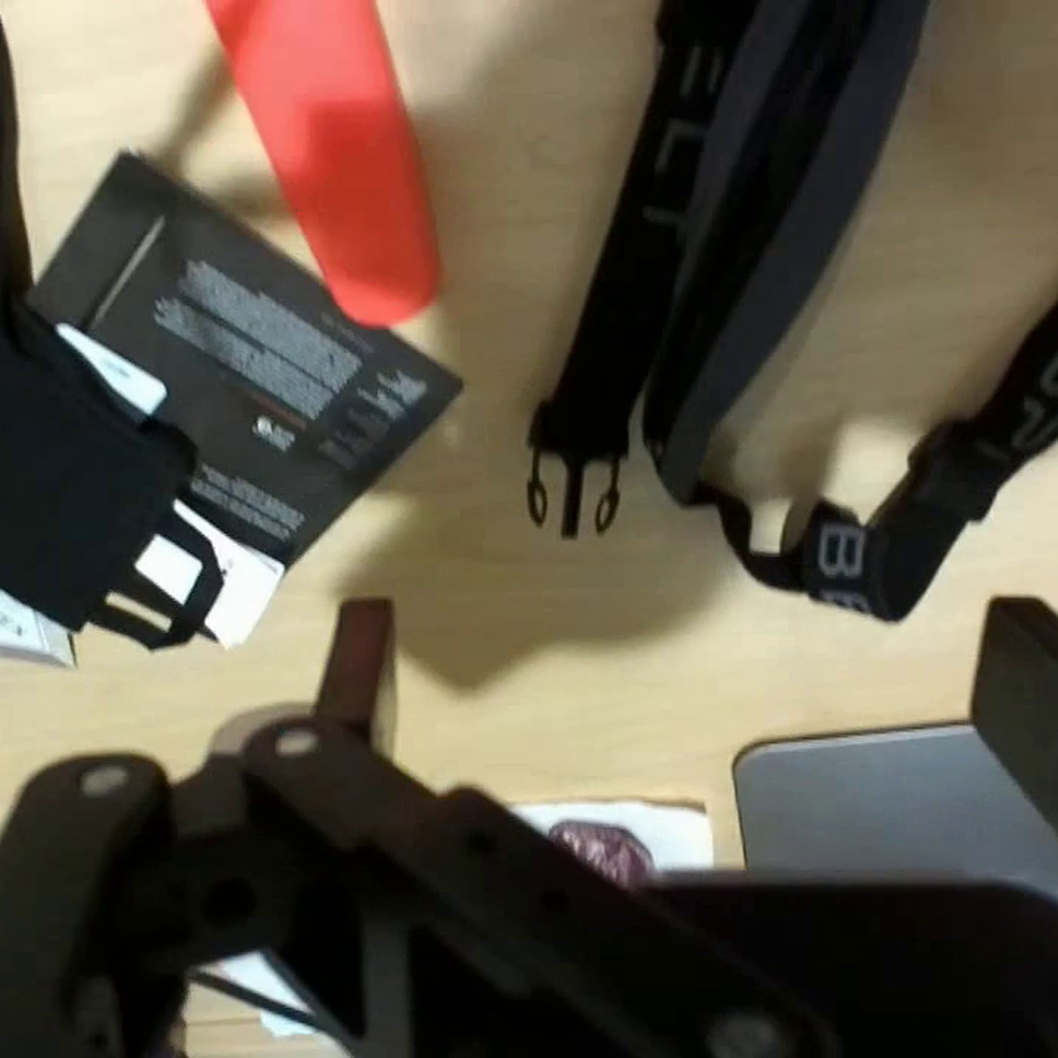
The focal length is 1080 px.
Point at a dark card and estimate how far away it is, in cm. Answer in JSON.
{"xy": [263, 353], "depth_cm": 35.4}
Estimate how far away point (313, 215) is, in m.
0.315
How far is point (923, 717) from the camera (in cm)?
44.5
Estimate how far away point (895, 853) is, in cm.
49.4
